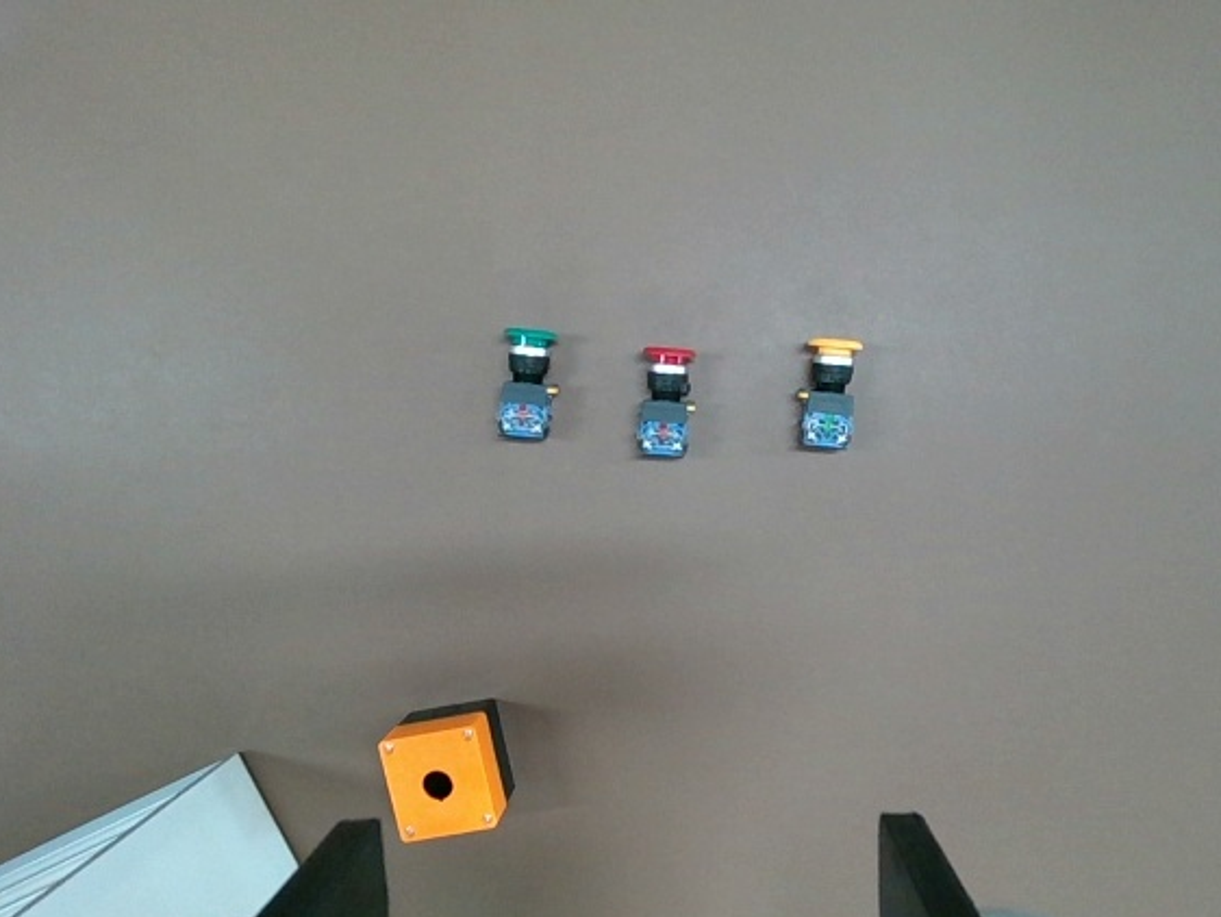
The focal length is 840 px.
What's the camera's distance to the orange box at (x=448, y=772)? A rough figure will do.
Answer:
The depth is 60 centimeters.
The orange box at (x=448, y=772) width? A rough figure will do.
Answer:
It measures about 9 centimeters.
